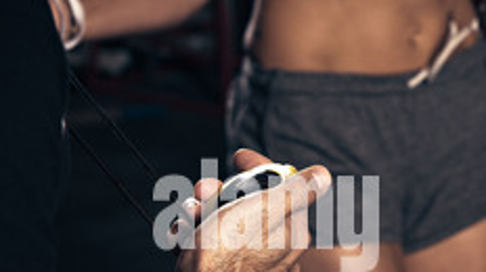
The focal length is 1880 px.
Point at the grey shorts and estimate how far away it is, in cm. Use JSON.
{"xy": [384, 141], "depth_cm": 226.7}
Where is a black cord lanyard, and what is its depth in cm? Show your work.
Location: (122, 139)
Endpoints: (68, 68), (153, 227)
Size in the image = √((153 − 68)² + (227 − 68)²) = 180 px
True size ≈ 16.9 cm
Distance = focal length × true size ÷ size in the image = 1880 × 16.9 ÷ 180 = 176.5 cm
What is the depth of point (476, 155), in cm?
235.8
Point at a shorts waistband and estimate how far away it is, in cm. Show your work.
Location: (365, 80)
Endpoints: (246, 78), (484, 65)
Size in the image = √((484 − 246)² + (78 − 65)²) = 238 px
True size ≈ 28.8 cm
Distance = focal length × true size ÷ size in the image = 1880 × 28.8 ÷ 238 = 227.5 cm
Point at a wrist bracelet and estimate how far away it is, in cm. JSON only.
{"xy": [70, 19], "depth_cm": 215.9}
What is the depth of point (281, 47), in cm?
228.6
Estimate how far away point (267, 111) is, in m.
2.28
